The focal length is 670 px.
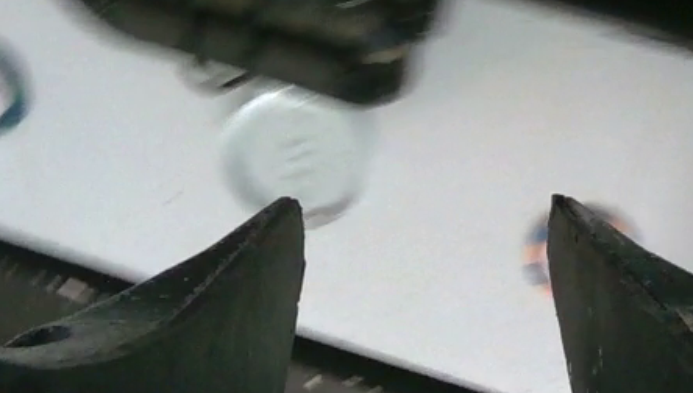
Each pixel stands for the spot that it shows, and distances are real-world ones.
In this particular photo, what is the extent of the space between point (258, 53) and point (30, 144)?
0.446ft

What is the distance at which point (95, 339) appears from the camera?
0.078 meters

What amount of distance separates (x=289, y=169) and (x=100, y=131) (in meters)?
0.087

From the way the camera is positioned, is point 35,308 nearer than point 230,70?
No

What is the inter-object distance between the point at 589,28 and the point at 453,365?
155 mm

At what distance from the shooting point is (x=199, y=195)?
0.295m

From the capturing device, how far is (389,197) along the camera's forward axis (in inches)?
10.55

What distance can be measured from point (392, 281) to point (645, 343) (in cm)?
20.8

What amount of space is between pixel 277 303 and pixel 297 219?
0.075 ft

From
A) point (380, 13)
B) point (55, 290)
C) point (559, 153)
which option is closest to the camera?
point (380, 13)

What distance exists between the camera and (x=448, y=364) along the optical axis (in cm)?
29.4

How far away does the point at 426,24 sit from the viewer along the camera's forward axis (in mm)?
193

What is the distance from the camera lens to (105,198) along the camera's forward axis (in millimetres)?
312

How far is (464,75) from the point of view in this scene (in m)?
0.238

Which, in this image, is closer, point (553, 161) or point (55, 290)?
point (553, 161)

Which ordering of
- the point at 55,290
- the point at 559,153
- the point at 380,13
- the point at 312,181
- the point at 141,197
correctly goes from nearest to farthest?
the point at 380,13 < the point at 559,153 < the point at 312,181 < the point at 141,197 < the point at 55,290

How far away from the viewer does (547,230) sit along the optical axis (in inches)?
9.98

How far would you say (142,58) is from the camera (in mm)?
275

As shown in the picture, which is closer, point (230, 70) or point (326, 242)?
point (230, 70)

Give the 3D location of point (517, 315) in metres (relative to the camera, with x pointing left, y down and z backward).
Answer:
(-0.070, 0.049, -0.274)

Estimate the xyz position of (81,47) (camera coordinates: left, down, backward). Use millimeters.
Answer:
(107, -61, -282)

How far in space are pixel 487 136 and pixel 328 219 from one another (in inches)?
2.93

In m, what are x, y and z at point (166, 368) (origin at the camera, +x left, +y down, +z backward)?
(0.018, 0.017, -0.073)
